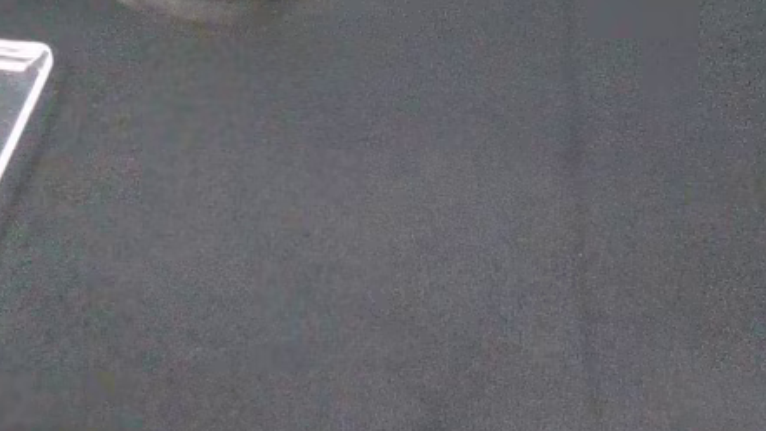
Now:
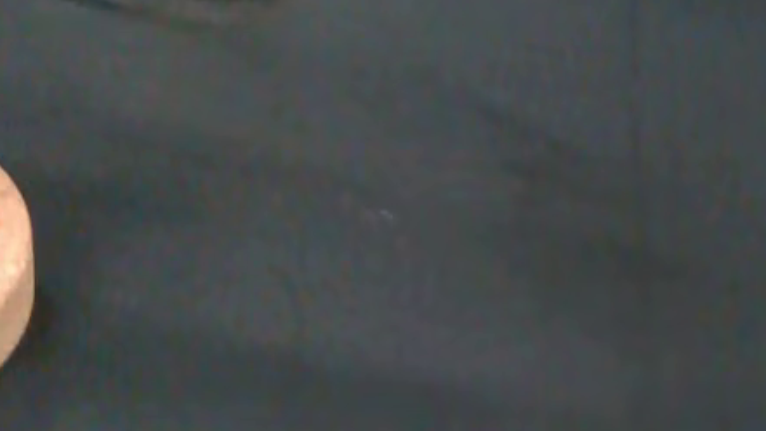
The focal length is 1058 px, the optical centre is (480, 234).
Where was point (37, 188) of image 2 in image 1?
out of view
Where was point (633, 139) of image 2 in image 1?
[585, 334]
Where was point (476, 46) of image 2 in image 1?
[375, 250]
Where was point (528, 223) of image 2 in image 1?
out of view
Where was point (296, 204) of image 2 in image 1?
out of view
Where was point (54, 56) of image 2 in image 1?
out of view
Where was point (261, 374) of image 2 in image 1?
out of view
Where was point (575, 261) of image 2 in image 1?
out of view
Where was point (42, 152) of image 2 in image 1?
out of view
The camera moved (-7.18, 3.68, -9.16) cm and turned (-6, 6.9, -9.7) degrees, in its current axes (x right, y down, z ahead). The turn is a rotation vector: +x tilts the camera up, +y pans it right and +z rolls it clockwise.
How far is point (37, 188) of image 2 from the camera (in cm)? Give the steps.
Same point in image 1: out of view, so can't triangulate
Depth ≈ 33.3 cm
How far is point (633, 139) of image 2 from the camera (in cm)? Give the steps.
Same point in image 1: (585, 334)
Lens distortion: small
Corrected for the turn = (585, 334) rotated by (6, -6.9, 9.7) degrees = (449, 229)
Parallax in x = 449 - 633 = -184 px
Pixels from centre = 449 - 480 = -31 px
Depth = (focal length × move right - pixels from centre × move ahead) / parallax = (1058 × (-7.18) - (-31) × (-9.16)) / (-184) = (-7596.44 - 283.96) / (-184) = -7880.4 / (-184) = 42.8 cm
